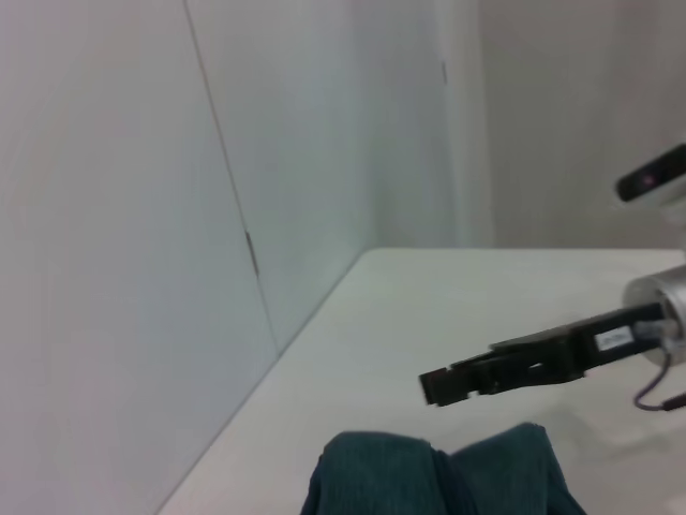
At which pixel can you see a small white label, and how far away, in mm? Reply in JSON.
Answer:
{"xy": [613, 339], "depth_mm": 378}

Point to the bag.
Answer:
(429, 476)

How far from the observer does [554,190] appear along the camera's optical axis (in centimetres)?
140.7

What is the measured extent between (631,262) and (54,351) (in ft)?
1.914

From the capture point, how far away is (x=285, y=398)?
59.4 cm

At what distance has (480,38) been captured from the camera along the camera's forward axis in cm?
131.5

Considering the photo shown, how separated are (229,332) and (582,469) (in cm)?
29.9

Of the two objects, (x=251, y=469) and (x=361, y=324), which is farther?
(x=361, y=324)

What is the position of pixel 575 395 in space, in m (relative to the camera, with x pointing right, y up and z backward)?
(0.193, -0.109, -0.530)

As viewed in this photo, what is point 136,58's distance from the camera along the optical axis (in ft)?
1.502

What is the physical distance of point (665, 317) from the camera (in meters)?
0.377

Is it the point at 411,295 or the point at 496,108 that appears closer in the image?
the point at 411,295

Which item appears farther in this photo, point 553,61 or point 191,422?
point 553,61

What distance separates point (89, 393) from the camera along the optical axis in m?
0.430

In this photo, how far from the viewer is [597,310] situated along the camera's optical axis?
635 millimetres

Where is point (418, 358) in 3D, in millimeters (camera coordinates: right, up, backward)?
(78, -93, -614)

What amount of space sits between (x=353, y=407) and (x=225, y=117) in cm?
27.1

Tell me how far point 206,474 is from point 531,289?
1.245ft

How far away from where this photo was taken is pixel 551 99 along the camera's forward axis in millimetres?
1329
